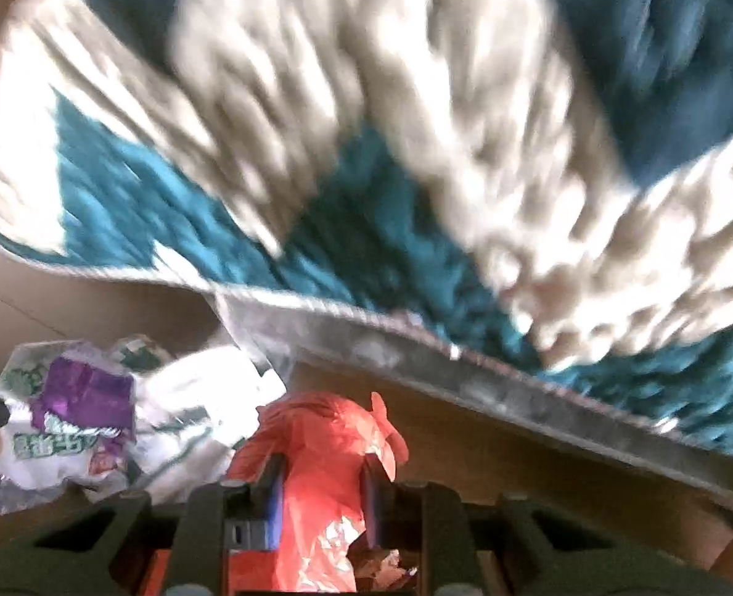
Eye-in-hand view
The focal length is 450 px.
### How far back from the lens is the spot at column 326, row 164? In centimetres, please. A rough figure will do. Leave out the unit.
15

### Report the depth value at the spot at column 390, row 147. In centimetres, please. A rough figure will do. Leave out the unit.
13

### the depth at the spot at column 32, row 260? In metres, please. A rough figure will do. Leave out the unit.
0.24

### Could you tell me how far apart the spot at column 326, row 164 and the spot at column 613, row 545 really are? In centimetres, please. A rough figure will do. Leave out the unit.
13

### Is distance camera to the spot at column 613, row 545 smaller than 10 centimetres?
Yep.

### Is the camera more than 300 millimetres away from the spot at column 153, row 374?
Yep.

